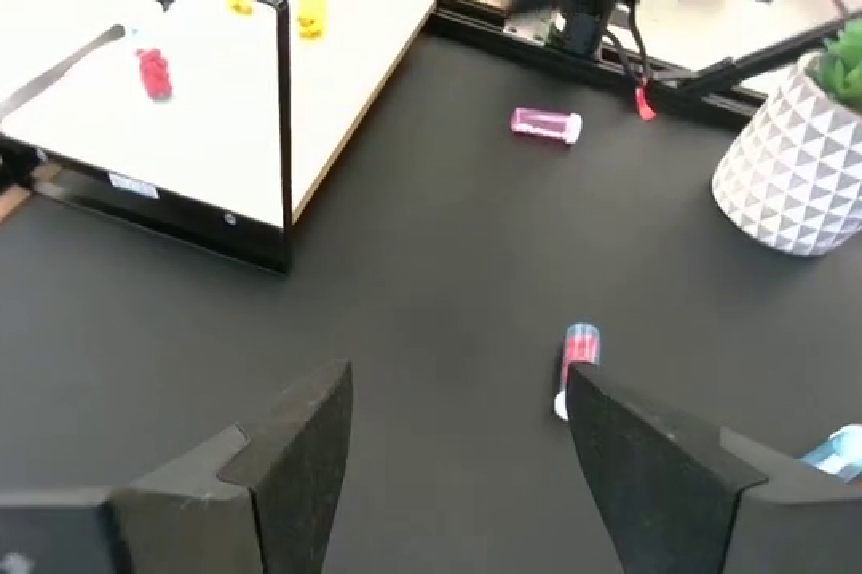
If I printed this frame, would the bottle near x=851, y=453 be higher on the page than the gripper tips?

No.

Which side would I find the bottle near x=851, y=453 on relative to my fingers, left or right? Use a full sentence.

In this image, the bottle near x=851, y=453 sits on the gripper's right.

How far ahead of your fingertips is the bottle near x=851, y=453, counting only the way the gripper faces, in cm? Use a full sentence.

Projected onto the approach axis, the distance from the fingertips to the bottle near x=851, y=453 comes to 16.0 cm.

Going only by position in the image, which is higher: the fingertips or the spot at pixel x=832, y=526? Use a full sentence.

In the image, the fingertips appear higher than the spot at pixel x=832, y=526.

